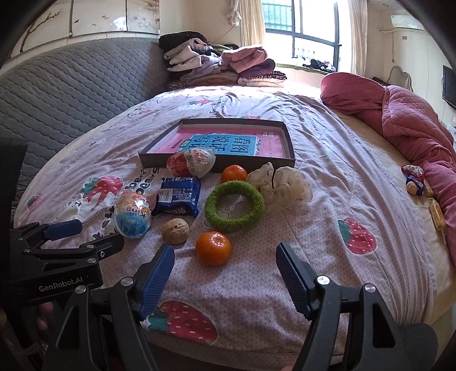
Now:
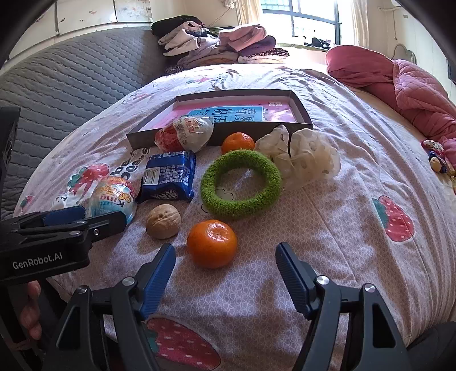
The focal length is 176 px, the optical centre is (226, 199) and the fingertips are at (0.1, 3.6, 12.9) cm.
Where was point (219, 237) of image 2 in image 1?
[219, 243]
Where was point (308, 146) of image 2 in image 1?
[286, 181]
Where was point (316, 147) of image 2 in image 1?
[292, 182]
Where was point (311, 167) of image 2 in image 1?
[288, 196]
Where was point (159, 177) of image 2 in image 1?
[172, 196]
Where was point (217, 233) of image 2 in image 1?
[217, 240]
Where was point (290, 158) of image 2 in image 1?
[273, 189]
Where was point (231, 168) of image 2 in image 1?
[228, 193]
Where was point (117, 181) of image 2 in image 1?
[138, 197]
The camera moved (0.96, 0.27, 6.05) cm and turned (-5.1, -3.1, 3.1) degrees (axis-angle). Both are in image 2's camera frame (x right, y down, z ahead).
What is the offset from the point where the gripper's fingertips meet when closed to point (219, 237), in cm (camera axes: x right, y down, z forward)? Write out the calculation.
Match in image 1: (219, 243)
Lens distortion: small
With the camera's turn undone = (219, 243) rotated by (5.1, 3.1, -3.1) degrees = (230, 227)
Disparity in x = 230 − 219 = 11 px
Pixels from centre = 230 − 226 = 4 px
Depth = (focal length × move right − pixels from centre × move ahead) ÷ disparity = (176 × 0.96 − 4 × 6.05) ÷ 11 = (168.96 − 24.2) ÷ 11 = 144.76 ÷ 11 = 13.2 cm
Right of the camera = (x − centre x) × depth ÷ focal length = (219 − 226) × 13.2 ÷ 176 = -0.5 cm
Down from the camera = (y − centre y) × depth ÷ focal length = (237 − 199) × 13.2 ÷ 176 = 2.8 cm
From the fingertips = (right, down, depth) − fingertips = (-0.5, 2.8, 13.2) − (0.1, 3.6, 12.9) = (-0.6, -0.8, 0.3) cm
Between the fingers? yes
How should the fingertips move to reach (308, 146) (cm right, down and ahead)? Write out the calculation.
Match in image 1: (286, 181)
Lens distortion: too large to triangulate
Depth by eye ≈ 14.6 cm
Right of the camera ≈ 7.7 cm
Down from the camera ≈ -5.0 cm
From the fingertips = (right, down, depth) − fingertips = (7.7, -5.0, 14.6) − (0.1, 3.6, 12.9) = (7.6, -8.6, 1.7) cm
Between the fingers? no
